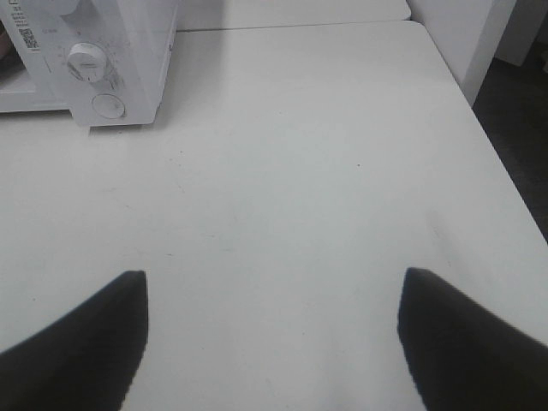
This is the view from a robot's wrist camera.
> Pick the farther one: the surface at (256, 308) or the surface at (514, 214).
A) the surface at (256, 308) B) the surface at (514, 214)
B
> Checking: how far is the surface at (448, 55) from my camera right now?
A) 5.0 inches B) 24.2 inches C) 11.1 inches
B
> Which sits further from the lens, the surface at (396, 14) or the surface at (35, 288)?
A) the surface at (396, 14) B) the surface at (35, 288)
A
